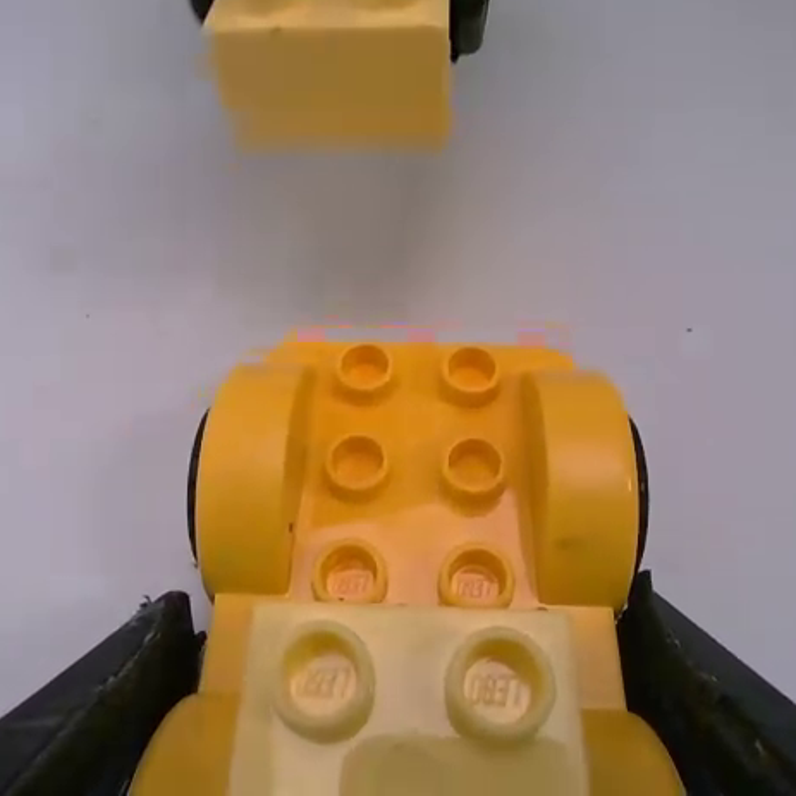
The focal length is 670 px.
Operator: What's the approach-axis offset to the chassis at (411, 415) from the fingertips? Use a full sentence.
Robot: Along where the gripper points, the separation between its tips and the chassis at (411, 415) is 0.02 m.
